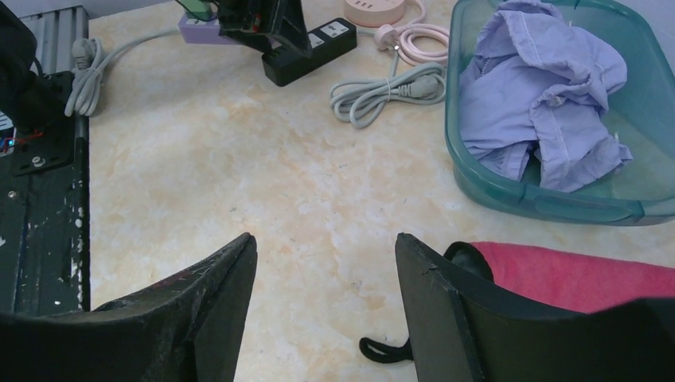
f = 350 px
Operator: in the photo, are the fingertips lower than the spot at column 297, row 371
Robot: No.
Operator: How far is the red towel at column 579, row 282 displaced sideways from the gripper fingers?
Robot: Maybe 24.3 centimeters right.
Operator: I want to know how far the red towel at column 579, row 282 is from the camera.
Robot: Estimated at 33.6 centimeters.
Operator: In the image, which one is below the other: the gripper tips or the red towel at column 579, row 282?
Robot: The red towel at column 579, row 282 appears below the gripper tips in the image.
